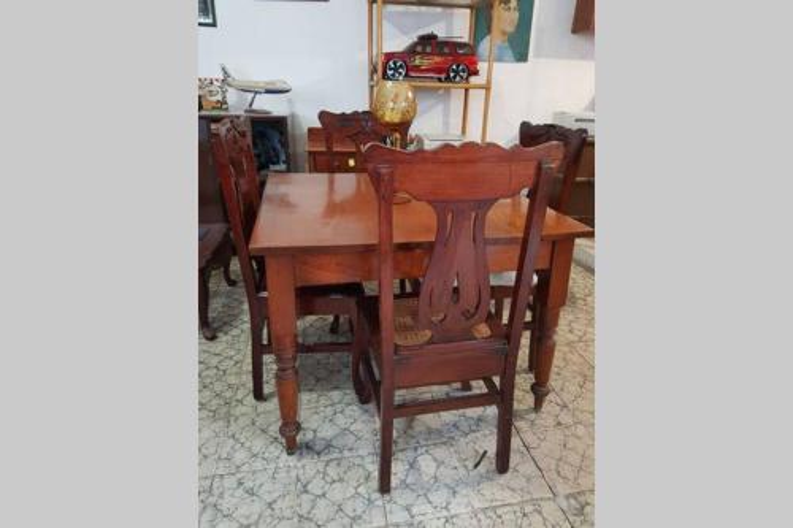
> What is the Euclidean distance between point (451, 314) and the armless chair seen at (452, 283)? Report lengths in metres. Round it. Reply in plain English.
It comes to 0.1 m.
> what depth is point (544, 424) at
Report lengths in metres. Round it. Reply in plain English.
Around 2.0 m.
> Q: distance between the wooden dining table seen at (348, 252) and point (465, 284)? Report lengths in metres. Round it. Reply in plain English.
About 0.3 m.
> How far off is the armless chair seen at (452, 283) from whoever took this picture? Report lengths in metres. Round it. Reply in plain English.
Maybe 1.5 m.
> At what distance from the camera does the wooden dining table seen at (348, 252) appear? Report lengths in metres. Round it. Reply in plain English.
I'd say 1.5 m.
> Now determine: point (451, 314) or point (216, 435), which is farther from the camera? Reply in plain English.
I think point (216, 435).
